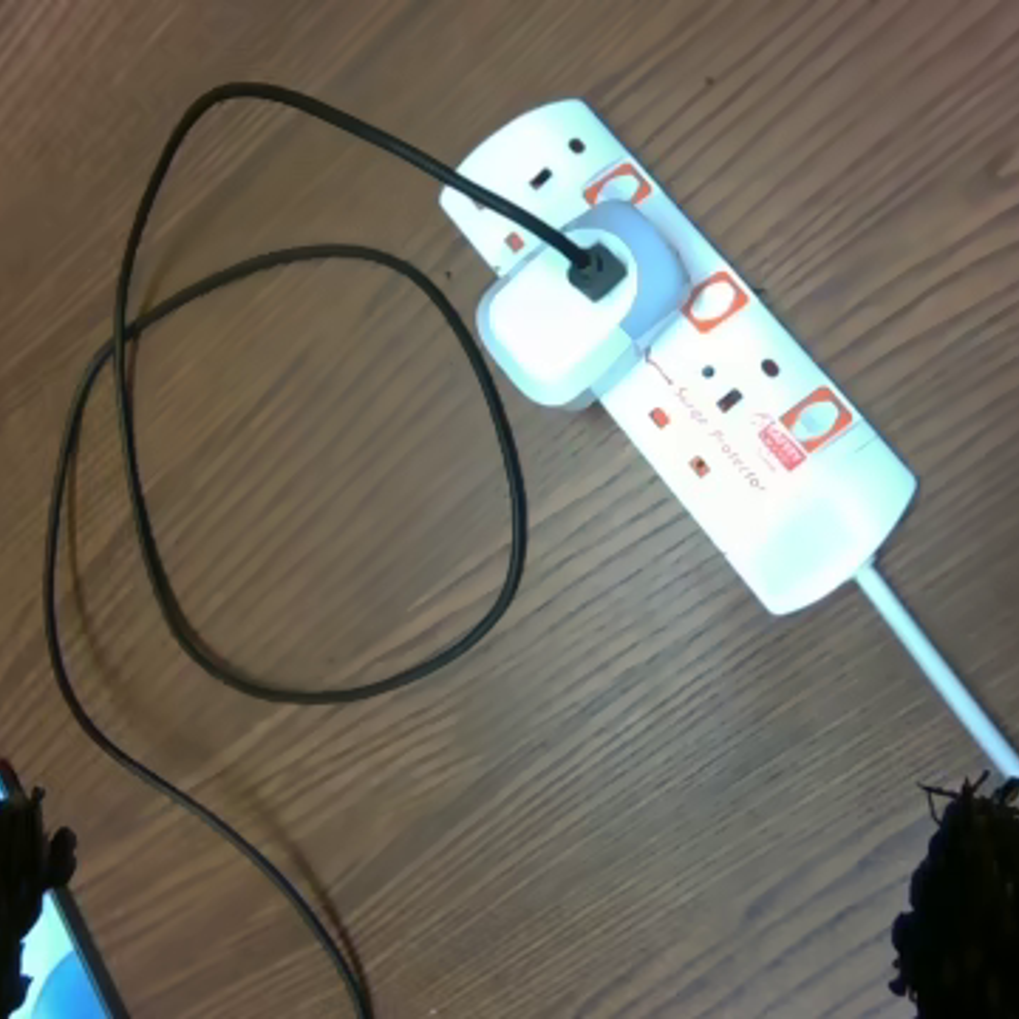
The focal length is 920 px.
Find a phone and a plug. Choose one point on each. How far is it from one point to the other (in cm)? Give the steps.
Phone: pixel (52, 963), depth ≈ 43.9 cm
Plug: pixel (573, 321), depth ≈ 30.3 cm
Gap in the image plane ≈ 36.8 cm
Depth gap = 43.9 - 30.3 = 13.6 cm
Distance = √(gap in the image plane² + depth gap²) = √(36.8² + 13.6²) = 39.2 cm
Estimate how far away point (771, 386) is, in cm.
31.2
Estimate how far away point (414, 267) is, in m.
0.383
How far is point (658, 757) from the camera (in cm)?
35.0
